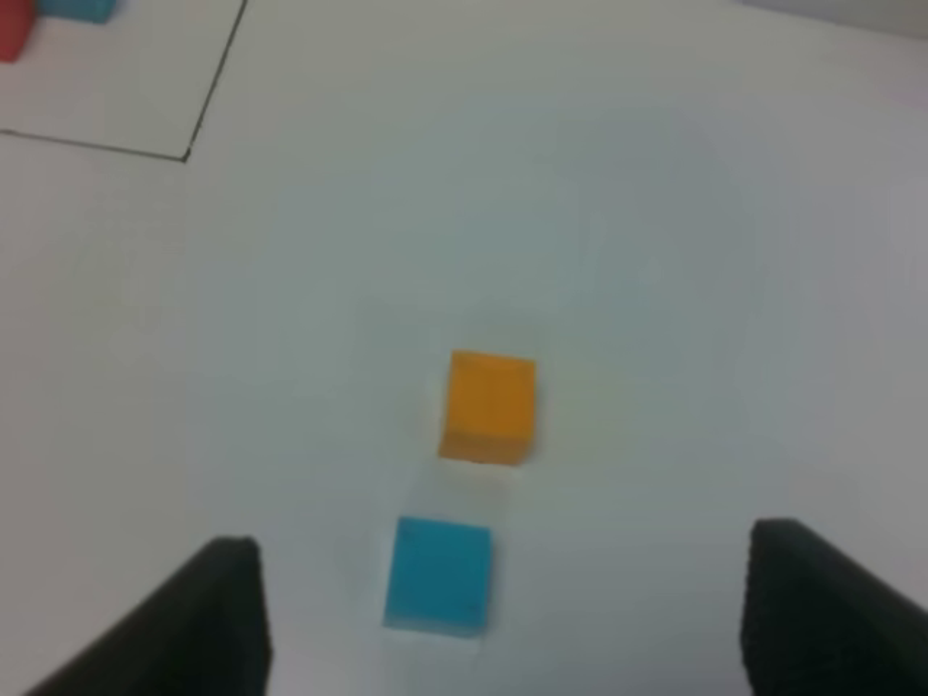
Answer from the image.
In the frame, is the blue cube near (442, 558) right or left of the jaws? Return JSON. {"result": "left"}
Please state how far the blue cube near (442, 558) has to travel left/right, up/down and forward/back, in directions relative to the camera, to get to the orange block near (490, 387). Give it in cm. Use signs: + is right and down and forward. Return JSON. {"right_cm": 2.1, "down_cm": -7.0, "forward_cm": 3.7}
